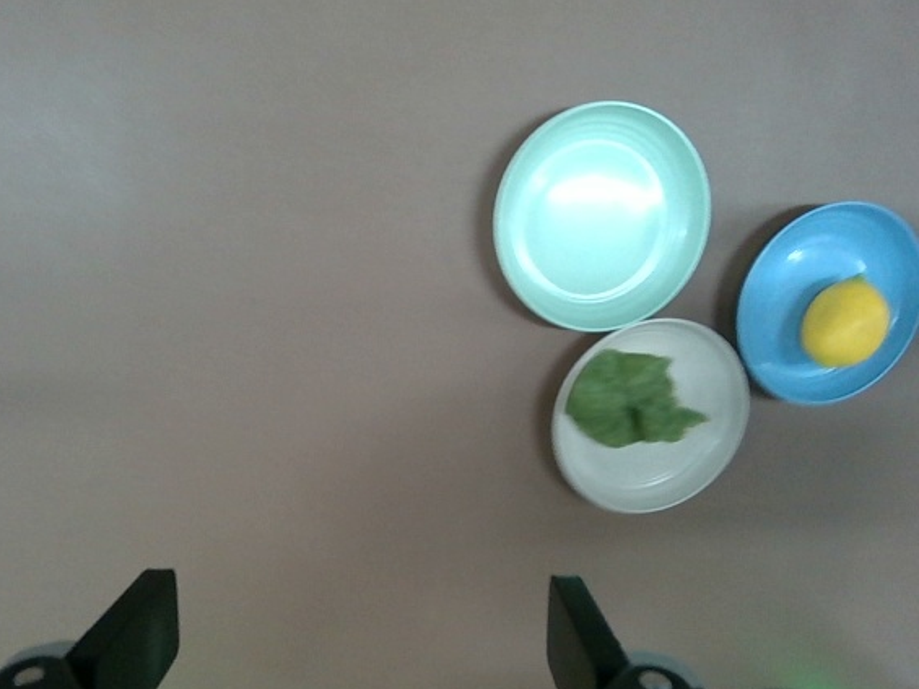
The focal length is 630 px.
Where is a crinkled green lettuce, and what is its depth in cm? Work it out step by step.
Location: (623, 402)
Edge pixels: (584, 432), (668, 377)
Apparent size = sqrt((668 - 584)^2 + (432 - 377)^2) = 100 px
Physical size: about 9.5 cm
Depth = focal length * physical size / apparent size = 630 * 9.5 / 100 = 59.9 cm
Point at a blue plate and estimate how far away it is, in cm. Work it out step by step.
Location: (844, 239)
Edge pixels: (827, 205), (827, 402)
Apparent size = 402 - 205 = 197 px
Physical size: about 19.4 cm
Depth = focal length * physical size / apparent size = 630 * 19.4 / 197 = 62.0 cm
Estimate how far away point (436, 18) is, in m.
0.51
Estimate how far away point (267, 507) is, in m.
0.60
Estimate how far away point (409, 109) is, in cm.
52.7
